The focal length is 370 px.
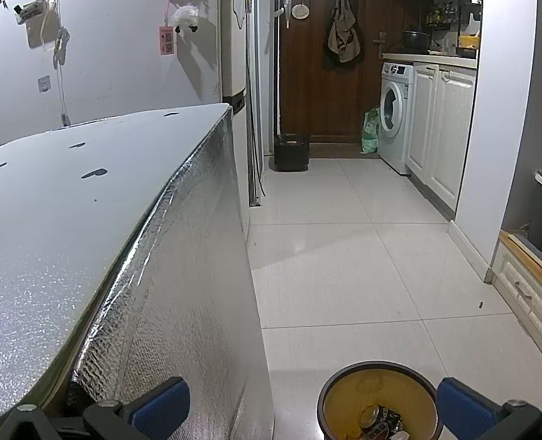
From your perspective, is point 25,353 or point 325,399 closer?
point 25,353

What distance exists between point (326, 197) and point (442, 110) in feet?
2.834

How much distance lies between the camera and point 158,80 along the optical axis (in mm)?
1163

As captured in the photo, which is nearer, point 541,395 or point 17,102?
point 541,395

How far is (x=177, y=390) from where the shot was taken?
4.70 inches

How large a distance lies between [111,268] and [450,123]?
6.520ft

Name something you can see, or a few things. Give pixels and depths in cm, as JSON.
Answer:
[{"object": "silver foil-covered table", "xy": [38, 239], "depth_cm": 21.0}, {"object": "small yellow waste bin", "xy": [364, 389], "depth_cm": 72.7}, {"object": "tiled corridor", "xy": [354, 239], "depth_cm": 175.1}, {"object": "crushed can", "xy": [377, 422], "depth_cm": 70.6}]

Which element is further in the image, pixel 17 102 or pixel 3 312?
pixel 17 102

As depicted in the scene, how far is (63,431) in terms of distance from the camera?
2.98 inches

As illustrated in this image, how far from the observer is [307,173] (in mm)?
2689

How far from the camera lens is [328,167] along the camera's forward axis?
280.4 centimetres

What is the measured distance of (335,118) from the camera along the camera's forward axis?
323.7 centimetres

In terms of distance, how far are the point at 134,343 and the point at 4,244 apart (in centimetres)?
13.0

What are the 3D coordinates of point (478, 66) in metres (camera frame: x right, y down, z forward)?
(0.893, -0.744, 1.406)

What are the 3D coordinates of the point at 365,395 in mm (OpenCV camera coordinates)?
(205, 381, 732)

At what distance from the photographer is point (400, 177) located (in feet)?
8.512

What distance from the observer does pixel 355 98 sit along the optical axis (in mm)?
3159

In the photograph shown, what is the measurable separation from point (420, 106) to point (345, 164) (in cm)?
81.9
